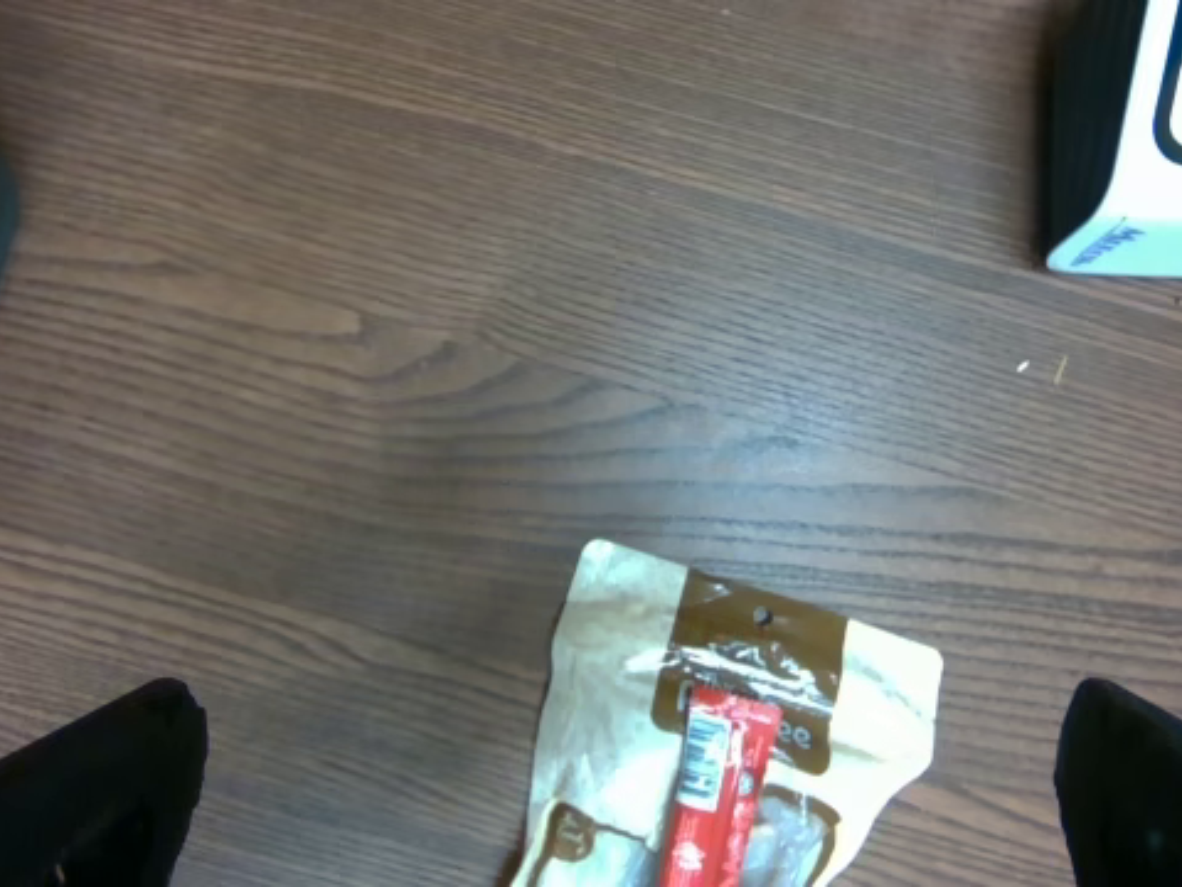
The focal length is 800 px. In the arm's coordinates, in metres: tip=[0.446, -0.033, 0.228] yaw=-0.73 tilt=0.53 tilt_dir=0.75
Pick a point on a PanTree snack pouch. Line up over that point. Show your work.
PanTree snack pouch: at (668, 629)
Spot straight below the gripper: (583, 569)
Gap right in the image ~ 0.035 m
Gap up in the image ~ -0.024 m
Image right, in the arm's axes = (cos(yaw), sin(yaw)) = (cos(-0.73), sin(-0.73)) = (0.745, -0.667)
Image up, in the arm's axes = (-sin(yaw), cos(yaw)) = (0.667, 0.745)
Move = gap right * image right + gap up * image up = 0.035 * (0.745, -0.667) + (-0.024) * (0.667, 0.745) = (0.010, -0.041) m
Target = tip + move = (0.446, -0.033) + (0.010, -0.041) = (0.456, -0.074) m
Length of the move = sqrt(0.010**2 + (-0.041)**2) = 0.042 m
Lined up before moving (within 0.02 m)? 0.042 >= 0.02, so no
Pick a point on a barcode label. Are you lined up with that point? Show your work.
Barcode label: at (705, 747)
Spot straight below the gripper: (583, 569)
Gap right in the image ~ 0.047 m
Gap up in the image ~ -0.066 m
Image right, in the arm's axes = (cos(yaw), sin(yaw)) = (cos(-0.73), sin(-0.73)) = (0.745, -0.667)
Image up, in the arm's axes = (-sin(yaw), cos(yaw)) = (0.667, 0.745)
Move = gap right * image right + gap up * image up = 0.047 * (0.745, -0.667) + (-0.066) * (0.667, 0.745) = (-0.009, -0.081) m
Target = tip + move = (0.446, -0.033) + (-0.009, -0.081) = (0.437, -0.114) m
Length of the move = sqrt((-0.009)**2 + (-0.081)**2) = 0.081 m
Lined up (within 0.02 m)? 0.081 >= 0.02, so no
